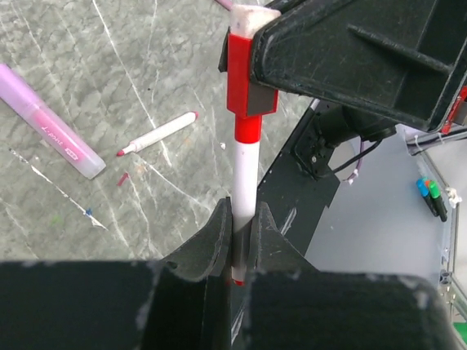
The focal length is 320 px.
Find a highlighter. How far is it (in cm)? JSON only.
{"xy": [17, 94], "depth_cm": 26.4}
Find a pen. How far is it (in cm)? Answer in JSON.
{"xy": [173, 126], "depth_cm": 36.9}
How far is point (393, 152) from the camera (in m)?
0.730
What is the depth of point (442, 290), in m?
0.694
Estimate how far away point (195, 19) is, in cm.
44.5
